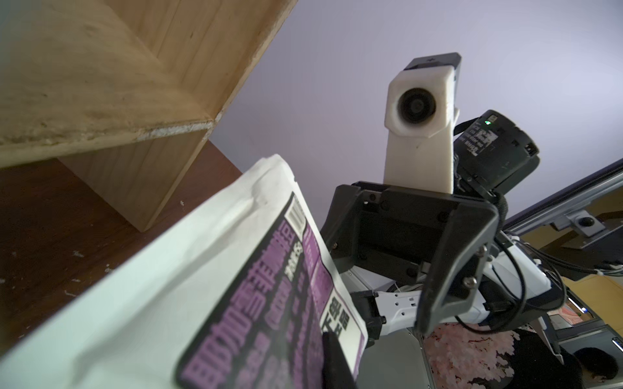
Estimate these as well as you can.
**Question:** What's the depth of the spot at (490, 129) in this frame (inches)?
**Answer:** Estimated at 7.8in.

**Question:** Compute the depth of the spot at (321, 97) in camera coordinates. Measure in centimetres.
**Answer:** Around 51.5cm.

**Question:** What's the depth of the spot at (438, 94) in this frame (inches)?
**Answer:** Roughly 5.2in.

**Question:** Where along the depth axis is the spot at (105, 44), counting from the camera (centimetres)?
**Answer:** It's about 17.2cm away.

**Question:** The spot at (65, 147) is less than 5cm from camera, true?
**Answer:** No.

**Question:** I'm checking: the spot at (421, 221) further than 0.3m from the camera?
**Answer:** No.

